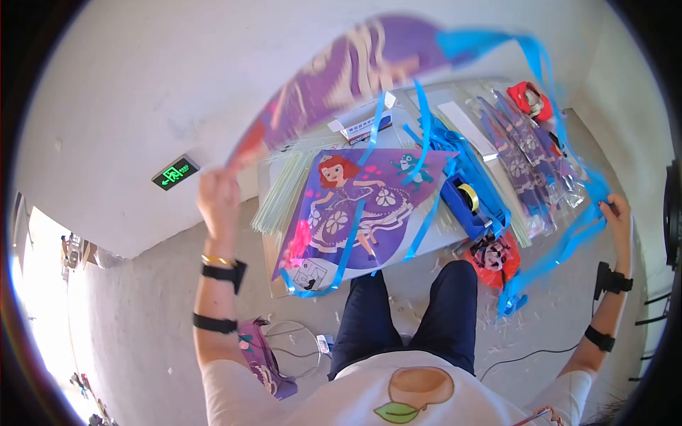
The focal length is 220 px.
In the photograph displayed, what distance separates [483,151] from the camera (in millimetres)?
742

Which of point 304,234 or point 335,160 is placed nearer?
point 304,234

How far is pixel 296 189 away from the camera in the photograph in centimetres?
83.8

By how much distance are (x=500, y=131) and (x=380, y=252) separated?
0.745 metres

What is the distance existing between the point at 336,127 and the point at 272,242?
50.0cm

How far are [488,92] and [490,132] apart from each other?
29.9 centimetres

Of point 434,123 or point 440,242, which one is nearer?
point 440,242

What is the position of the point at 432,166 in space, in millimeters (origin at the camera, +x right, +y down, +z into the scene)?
(317, -183, 767)

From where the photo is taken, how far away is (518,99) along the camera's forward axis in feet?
2.344

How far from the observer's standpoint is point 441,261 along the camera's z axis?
42.40 inches

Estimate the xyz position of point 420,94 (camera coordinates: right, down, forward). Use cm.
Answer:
(19.3, -32.3, 50.0)

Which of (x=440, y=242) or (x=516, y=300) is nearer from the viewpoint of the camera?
(x=440, y=242)

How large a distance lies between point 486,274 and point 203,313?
114.6 cm

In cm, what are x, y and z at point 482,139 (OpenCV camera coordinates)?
(57.4, -32.5, 76.5)

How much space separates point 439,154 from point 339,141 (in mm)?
418

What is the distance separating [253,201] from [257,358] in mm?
1077

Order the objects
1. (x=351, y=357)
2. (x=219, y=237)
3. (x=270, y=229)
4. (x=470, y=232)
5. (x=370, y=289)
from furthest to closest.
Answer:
(x=270, y=229) > (x=370, y=289) > (x=470, y=232) > (x=351, y=357) > (x=219, y=237)

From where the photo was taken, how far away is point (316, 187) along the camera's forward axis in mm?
817

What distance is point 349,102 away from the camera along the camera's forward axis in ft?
0.840

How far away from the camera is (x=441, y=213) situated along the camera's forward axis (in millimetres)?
689

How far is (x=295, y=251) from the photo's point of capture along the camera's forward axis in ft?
2.193

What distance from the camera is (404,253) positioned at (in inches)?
26.48

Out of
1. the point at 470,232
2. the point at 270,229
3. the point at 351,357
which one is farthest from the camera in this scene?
the point at 270,229
